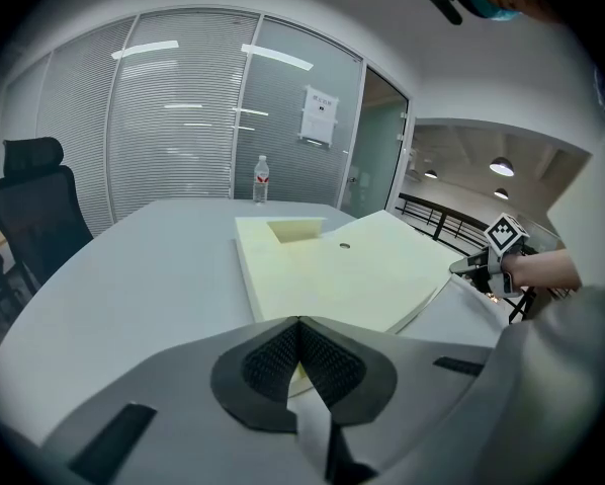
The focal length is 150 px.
> Checking: how far is the point at (282, 120) from my camera right now? Tell me briefly.
I'd estimate 1025 millimeters.
> If I'm looking through this camera, how far away is the point at (435, 189)? Tell me briefly.
3121 millimeters.
> Now determine: the point at (212, 154) or the point at (299, 209), which is farther from the camera? Tell me briefly.
The point at (212, 154) lies farther out.
> Would you say the point at (370, 177) or the point at (239, 116) is farther from the camera? Tell me briefly.
I'd go with the point at (370, 177).
> Tell me the distance between the camera and the point at (263, 107). Tell me briefly.
Estimated at 920 millimeters.
